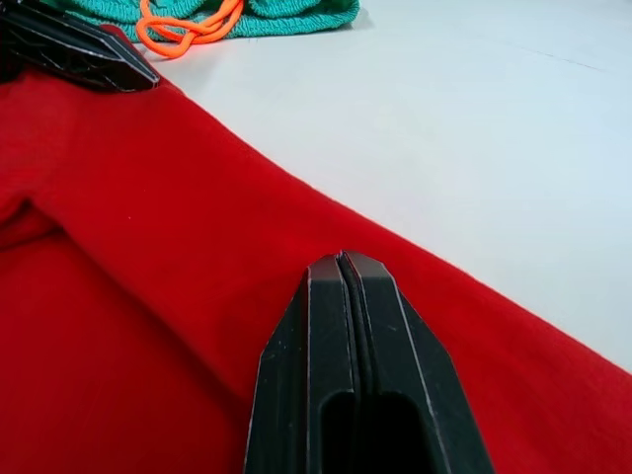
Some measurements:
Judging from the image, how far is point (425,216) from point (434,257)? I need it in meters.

~0.02m.

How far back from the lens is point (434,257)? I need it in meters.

~0.11m.

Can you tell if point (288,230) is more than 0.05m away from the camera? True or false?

True.

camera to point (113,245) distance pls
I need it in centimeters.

~11cm.

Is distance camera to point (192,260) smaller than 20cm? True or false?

True.

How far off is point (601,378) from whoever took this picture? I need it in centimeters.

~8cm.

